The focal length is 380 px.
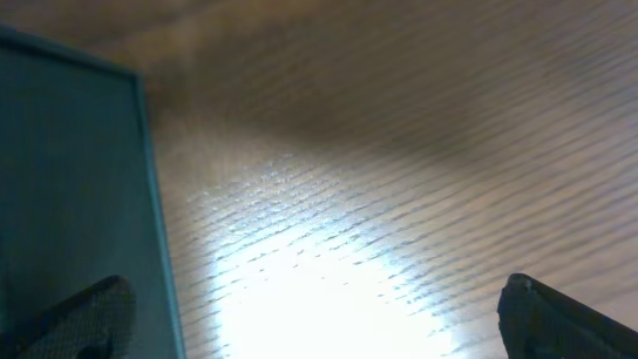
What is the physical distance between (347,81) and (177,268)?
10.6 cm

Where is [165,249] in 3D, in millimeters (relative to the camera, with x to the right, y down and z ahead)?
(-65, 29, 160)

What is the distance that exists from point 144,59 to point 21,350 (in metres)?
0.12

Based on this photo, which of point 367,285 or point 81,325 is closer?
point 81,325

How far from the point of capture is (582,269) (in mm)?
166

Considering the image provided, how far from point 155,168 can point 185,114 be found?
2.6cm

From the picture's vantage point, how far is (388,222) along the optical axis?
0.16 m

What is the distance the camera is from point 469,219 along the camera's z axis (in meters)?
0.16

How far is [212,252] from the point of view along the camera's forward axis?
16.2 centimetres

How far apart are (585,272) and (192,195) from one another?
0.17 m

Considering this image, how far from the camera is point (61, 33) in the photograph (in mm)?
149

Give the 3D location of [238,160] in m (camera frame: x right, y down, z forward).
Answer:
(-0.033, -0.008, 0.157)

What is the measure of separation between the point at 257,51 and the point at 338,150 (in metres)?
0.05

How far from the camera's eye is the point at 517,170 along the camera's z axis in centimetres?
15.9

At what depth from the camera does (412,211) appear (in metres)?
0.16

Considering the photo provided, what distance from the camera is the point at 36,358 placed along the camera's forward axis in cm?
6.5

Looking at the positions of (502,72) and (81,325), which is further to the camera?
(502,72)

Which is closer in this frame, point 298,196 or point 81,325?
point 81,325

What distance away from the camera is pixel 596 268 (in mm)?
166

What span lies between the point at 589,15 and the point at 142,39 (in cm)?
18.0

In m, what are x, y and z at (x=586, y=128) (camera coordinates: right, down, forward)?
(0.111, -0.021, 0.157)
